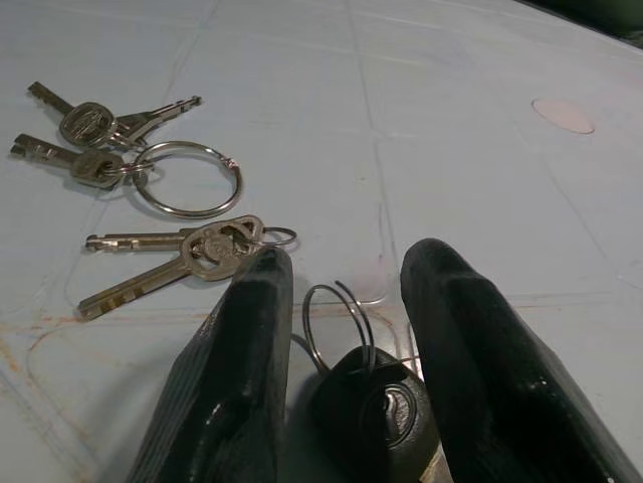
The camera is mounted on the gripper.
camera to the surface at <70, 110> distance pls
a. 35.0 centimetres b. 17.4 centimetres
b.
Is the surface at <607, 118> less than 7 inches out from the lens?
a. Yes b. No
b.
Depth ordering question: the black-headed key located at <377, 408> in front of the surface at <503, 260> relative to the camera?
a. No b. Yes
b.
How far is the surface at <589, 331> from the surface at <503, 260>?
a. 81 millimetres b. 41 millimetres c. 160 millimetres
b.
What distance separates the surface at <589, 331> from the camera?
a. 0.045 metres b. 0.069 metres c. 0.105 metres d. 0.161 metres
d.
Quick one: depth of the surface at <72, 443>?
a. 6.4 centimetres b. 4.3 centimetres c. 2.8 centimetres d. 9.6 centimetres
d.
